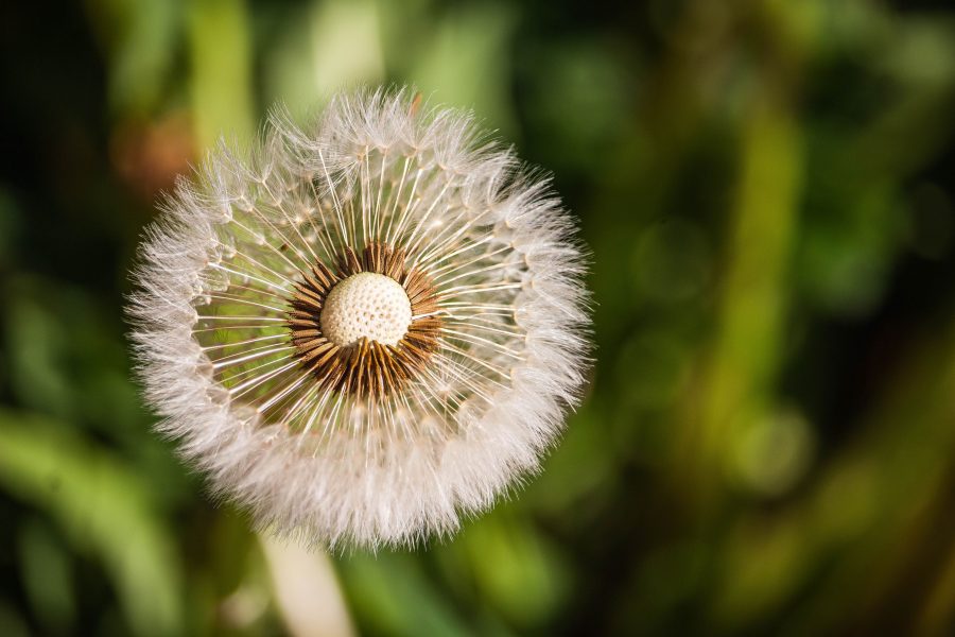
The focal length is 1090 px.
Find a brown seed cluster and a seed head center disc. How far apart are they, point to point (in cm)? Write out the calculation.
Brown seed cluster: at (364, 354), depth ≈ 10.2 cm
Seed head center disc: at (366, 310), depth ≈ 9.9 cm
Gap in the image plane ≈ 0.4 cm
Depth gap = 10.2 − 9.9 = 0.3 cm
Straight-line distance = √(gap in the image plane² + depth gap²) = √(0.4² + 0.3²) = 0.5 cm
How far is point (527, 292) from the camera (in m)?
0.104
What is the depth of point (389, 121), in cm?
10.0
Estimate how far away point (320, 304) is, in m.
0.102
